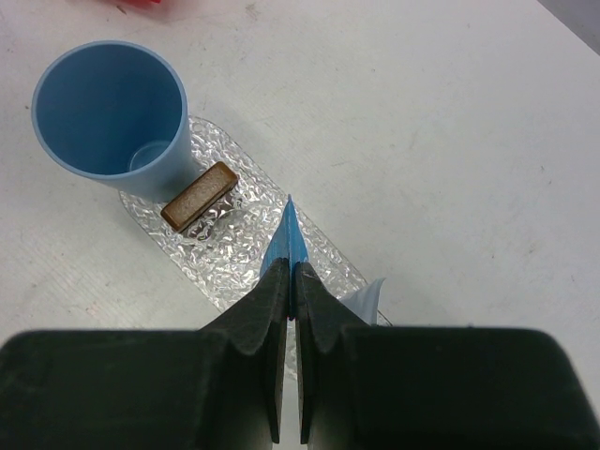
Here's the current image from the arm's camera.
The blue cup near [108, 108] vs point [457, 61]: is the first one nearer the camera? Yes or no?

Yes.

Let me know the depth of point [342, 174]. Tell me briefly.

Approximately 0.366m.

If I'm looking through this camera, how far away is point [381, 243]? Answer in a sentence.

Point [381, 243] sits about 0.360m away.

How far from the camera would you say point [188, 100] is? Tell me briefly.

Approximately 0.358m.

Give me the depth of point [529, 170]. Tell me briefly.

Close to 0.393m.

